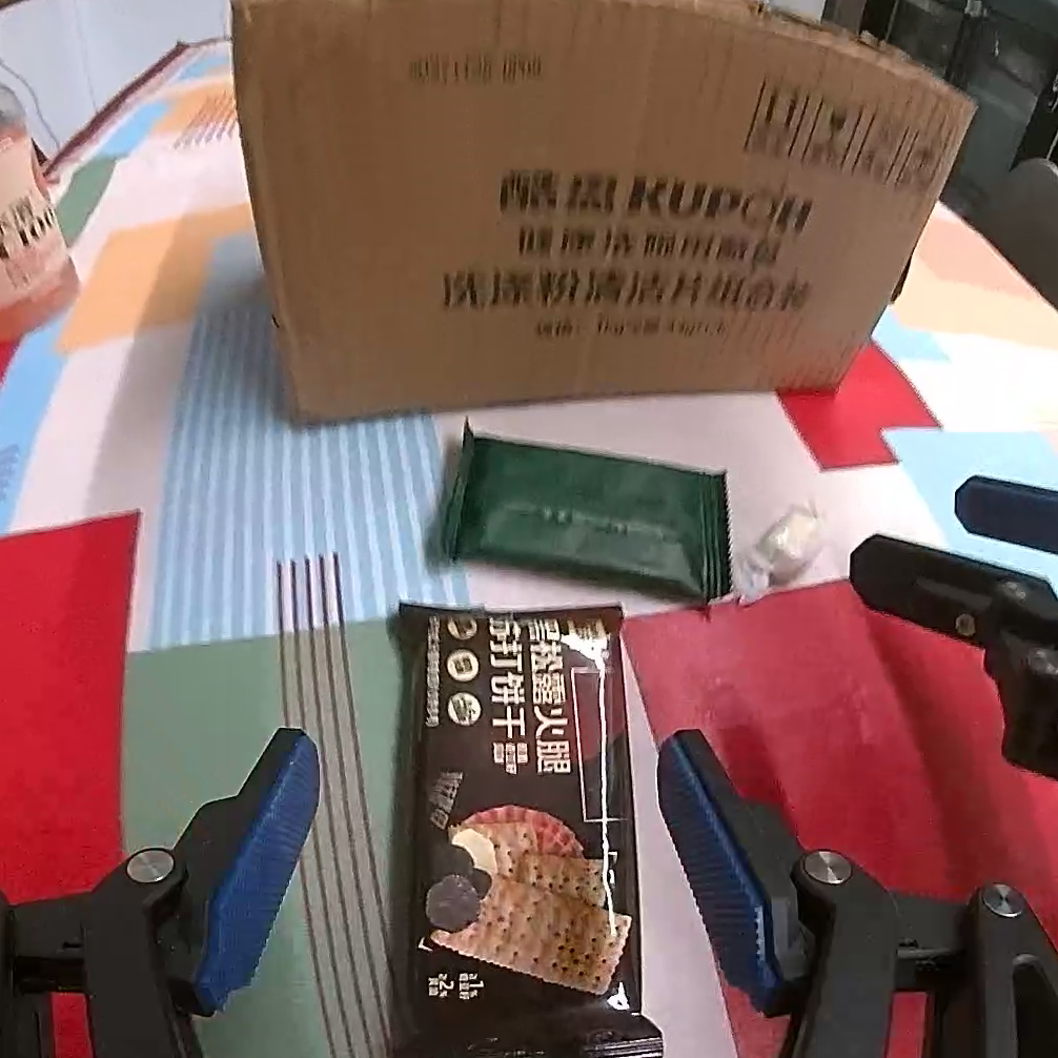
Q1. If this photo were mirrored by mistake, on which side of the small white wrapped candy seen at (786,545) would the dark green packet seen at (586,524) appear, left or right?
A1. right

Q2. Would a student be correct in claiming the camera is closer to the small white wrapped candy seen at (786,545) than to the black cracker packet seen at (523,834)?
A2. no

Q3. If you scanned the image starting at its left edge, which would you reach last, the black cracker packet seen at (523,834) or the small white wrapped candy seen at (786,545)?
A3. the small white wrapped candy

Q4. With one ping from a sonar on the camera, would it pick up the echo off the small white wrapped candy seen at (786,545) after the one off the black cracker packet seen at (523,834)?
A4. yes

